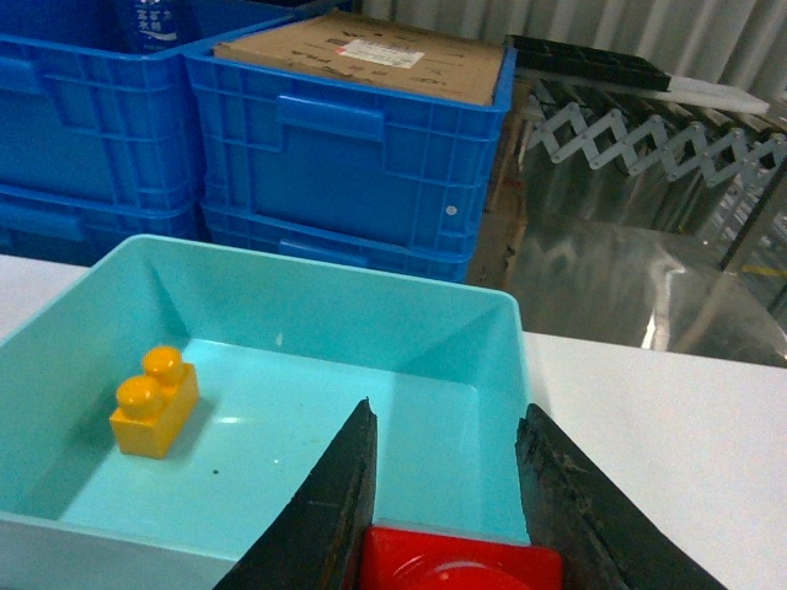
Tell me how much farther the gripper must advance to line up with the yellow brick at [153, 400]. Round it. Looks like 17 cm.
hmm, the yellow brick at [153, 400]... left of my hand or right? Looks like left.
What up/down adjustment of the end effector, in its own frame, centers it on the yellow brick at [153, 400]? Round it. Move the gripper 14 cm down.
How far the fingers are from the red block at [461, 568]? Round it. Roughly 4 cm.
